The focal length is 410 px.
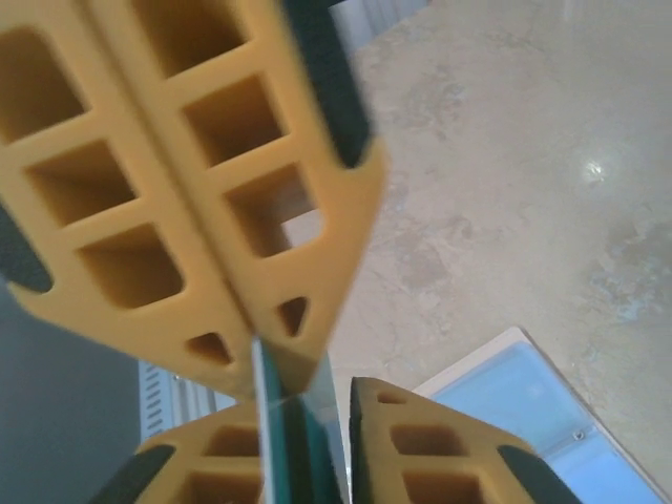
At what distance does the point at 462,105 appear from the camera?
48.5 cm

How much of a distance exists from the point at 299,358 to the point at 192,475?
0.072 feet

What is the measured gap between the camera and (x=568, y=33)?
0.479 metres

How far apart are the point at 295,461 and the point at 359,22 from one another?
75.1 centimetres

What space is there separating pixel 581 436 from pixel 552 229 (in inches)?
6.59

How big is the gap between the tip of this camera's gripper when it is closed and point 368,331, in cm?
28.6

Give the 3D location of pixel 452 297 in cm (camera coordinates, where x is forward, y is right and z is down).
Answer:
(36.0, 10.3, 4.2)

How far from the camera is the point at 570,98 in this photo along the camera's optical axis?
0.425 meters

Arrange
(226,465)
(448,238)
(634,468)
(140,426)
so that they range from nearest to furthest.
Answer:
1. (226,465)
2. (634,468)
3. (448,238)
4. (140,426)

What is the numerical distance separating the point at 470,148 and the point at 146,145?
439mm

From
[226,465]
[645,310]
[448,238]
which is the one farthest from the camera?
[448,238]

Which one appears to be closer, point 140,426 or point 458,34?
point 140,426

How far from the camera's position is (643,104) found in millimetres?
386

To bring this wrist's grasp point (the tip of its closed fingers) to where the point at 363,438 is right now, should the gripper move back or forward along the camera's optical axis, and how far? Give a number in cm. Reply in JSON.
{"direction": "back", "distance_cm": 2.5}

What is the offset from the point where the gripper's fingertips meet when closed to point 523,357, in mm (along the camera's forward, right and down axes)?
(211, 140, 46)

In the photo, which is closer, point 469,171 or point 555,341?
point 555,341

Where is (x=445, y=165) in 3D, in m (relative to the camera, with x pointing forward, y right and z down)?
(0.445, 0.121, -0.091)

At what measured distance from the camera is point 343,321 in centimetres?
39.1

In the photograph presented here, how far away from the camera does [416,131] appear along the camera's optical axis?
1.615 feet

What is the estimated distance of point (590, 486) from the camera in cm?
25.0

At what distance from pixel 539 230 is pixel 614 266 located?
0.064 meters

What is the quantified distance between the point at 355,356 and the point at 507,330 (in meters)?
0.129

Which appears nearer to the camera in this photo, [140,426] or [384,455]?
[384,455]

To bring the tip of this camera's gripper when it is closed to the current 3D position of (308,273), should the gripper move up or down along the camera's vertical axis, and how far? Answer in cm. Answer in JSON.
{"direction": "up", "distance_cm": 3.1}

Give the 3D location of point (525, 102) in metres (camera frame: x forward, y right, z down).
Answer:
(0.447, 0.209, -0.160)

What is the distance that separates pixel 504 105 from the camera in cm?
45.7

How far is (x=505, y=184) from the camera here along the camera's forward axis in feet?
1.313
